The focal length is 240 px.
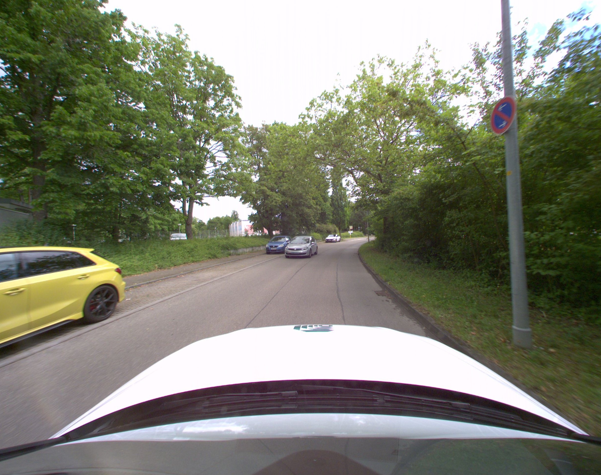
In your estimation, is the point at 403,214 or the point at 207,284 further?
the point at 403,214

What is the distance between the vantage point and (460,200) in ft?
20.9

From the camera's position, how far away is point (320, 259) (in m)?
14.7

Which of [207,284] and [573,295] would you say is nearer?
[573,295]

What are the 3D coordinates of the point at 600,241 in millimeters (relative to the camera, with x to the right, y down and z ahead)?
(4370, 65, 3309)

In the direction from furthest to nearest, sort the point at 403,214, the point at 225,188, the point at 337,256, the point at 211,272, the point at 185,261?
the point at 225,188 > the point at 337,256 > the point at 185,261 > the point at 403,214 > the point at 211,272

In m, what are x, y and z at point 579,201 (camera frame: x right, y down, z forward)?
(3.97, -0.50, 3.24)

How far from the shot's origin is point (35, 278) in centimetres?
355

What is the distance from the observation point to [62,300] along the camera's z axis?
12.6ft

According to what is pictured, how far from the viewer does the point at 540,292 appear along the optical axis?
4.45 metres

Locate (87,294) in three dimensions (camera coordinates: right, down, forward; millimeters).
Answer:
(-3611, 956, 4242)

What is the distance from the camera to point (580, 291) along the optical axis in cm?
396

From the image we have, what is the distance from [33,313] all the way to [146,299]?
2.55 meters

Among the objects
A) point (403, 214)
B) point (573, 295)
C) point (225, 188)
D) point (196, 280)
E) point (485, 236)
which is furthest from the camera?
point (225, 188)

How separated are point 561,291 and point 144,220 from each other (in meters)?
22.3

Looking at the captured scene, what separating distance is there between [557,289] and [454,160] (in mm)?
3063

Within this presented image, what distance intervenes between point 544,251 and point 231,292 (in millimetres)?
6962

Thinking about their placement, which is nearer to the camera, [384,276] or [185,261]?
[384,276]

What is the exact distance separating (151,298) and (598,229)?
8714 millimetres

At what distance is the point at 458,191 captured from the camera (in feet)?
20.7

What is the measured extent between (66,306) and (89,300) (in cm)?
44

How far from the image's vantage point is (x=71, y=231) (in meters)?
11.3

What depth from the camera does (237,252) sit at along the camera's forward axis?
60.8ft
